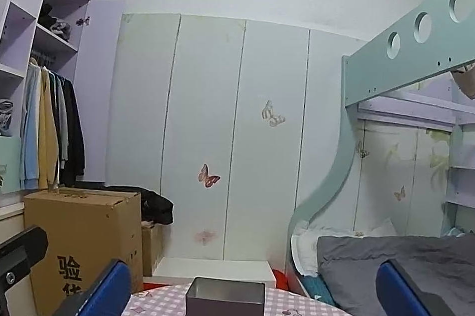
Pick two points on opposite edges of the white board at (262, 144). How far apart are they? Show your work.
Actual size ≈ 39.0 cm
Opposite edges: (233, 142), (300, 148)
Size in the image = √((300 − 233)² + (148 − 142)²) = 67 px
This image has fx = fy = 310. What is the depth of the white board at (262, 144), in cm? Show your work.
Depth = focal length × actual size ÷ size in the image = 310 × 39.0 ÷ 67 = 180.4 cm
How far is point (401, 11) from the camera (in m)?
1.806
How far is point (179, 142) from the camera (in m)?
1.712
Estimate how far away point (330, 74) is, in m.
1.762
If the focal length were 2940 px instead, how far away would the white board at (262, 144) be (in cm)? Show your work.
Depth = focal length × actual size ÷ size in the image = 2940 × 39.0 ÷ 67 = 1711.3 cm
